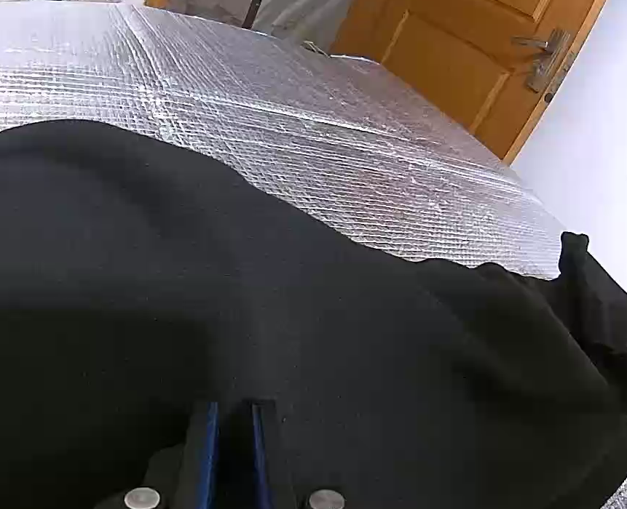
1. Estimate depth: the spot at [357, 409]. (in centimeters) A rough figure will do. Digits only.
13
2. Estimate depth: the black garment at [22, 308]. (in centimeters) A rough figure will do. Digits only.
10
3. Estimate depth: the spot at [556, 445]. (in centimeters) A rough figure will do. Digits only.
16
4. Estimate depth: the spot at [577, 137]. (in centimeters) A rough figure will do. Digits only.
96
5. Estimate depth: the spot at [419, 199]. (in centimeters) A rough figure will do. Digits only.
32
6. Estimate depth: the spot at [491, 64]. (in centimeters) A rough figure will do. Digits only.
106
